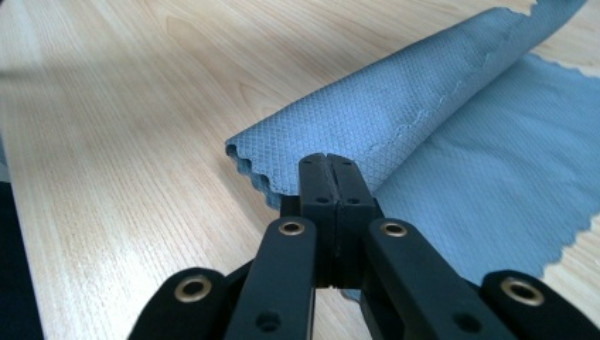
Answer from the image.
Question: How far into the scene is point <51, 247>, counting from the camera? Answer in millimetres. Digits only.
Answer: 137

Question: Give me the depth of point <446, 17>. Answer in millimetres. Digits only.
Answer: 278

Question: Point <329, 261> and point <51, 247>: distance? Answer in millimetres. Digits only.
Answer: 133

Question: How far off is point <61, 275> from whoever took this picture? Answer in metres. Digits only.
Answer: 0.129

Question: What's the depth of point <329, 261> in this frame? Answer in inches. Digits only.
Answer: 3.1

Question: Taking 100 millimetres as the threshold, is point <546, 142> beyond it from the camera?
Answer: yes

